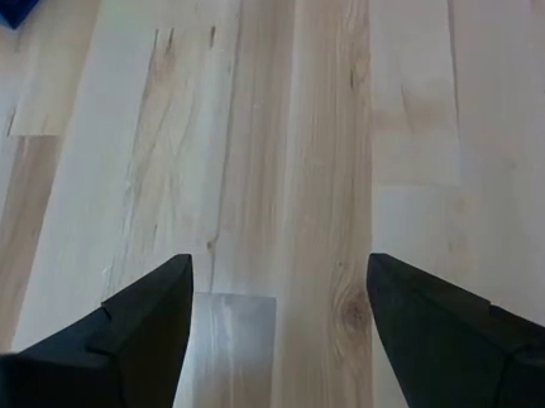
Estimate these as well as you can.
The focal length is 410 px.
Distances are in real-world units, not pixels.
- Distance (point [87, 284], point [190, 23]): 16.9 cm
- distance point [438, 72] to point [32, 52]: 25.1 cm
- point [32, 52] z-depth: 25.6 cm
- viewer distance to point [195, 234]: 20.8 cm
- point [13, 313] distance from point [195, 234]: 10.3 cm
